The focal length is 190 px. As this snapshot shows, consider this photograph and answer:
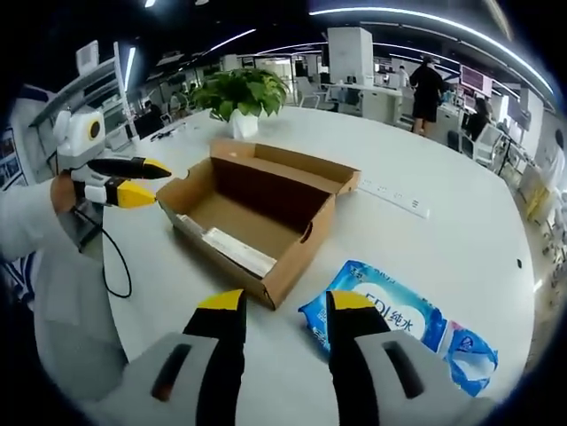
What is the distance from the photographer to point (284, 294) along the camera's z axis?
0.728 feet

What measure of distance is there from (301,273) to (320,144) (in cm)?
46.8

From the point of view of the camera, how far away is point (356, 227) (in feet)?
1.028

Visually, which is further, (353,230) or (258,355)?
(353,230)

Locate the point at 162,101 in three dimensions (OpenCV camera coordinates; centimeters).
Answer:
(-402.2, -356.5, 439.3)

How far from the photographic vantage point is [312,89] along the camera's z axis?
281.3cm

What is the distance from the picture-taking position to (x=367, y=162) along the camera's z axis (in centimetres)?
48.0

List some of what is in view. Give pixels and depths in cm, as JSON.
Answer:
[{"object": "soft blue wipes pack", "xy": [399, 324], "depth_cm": 15.1}, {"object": "white power strip", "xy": [392, 195], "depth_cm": 36.7}, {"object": "potted green plant", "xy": [241, 93], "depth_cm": 54.6}]

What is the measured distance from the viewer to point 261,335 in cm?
19.5

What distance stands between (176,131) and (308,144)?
0.945 meters

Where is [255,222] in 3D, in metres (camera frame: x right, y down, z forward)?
(-0.054, 0.022, 0.342)

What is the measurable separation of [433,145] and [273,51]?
651.3 cm

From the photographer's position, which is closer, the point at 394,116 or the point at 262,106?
the point at 262,106

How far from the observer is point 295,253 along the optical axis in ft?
0.653

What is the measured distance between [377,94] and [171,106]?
5.631m

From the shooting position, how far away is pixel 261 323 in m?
0.208

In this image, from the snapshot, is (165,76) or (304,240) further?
(165,76)

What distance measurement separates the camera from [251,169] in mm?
322
